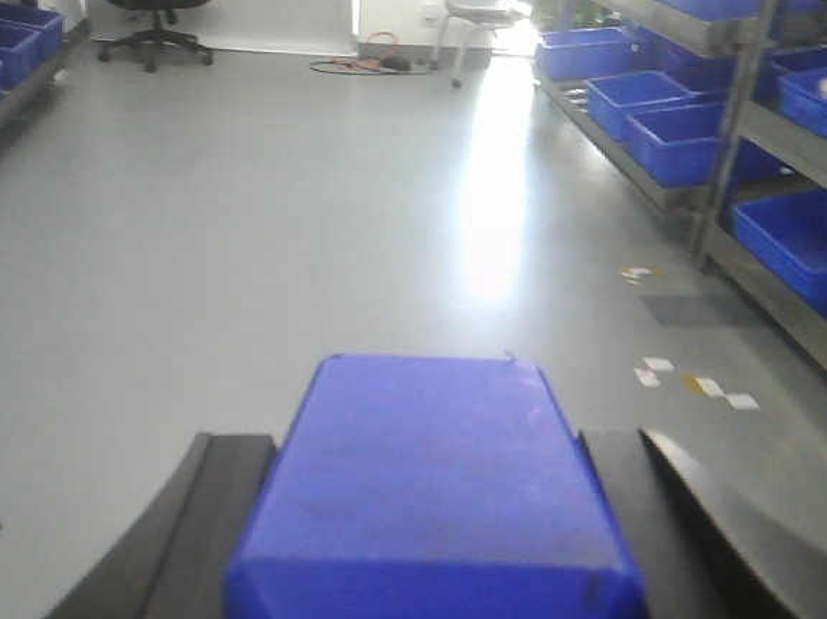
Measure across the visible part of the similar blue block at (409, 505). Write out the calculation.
True size ≈ 4.1 cm
Edge pixels: (257, 505), (606, 505)
Size in pixels = 606 − 257 = 349 px
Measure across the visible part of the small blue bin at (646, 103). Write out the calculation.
True size ≈ 41.5 cm
Edge pixels: (589, 113), (691, 96)
Size in pixels = √((691 − 589)² + (113 − 96)²) = 103 px
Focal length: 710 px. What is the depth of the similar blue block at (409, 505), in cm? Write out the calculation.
Distance = focal length × true size / size in pixels = 710 × 4.1 / 349 = 8.3 cm
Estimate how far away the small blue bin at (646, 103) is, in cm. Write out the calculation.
Distance = focal length × true size / size in pixels = 710 × 41.5 / 103 = 286.1 cm
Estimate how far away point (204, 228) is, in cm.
236.7
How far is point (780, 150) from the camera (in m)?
1.918
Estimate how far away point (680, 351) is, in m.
1.925
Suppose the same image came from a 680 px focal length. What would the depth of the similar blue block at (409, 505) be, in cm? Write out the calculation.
Distance = focal length × true size / size in pixels = 680 × 4.1 / 349 = 8.0 cm
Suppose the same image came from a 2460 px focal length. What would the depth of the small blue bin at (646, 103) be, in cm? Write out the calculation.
Distance = focal length × true size / size in pixels = 2460 × 41.5 / 103 = 991.2 cm
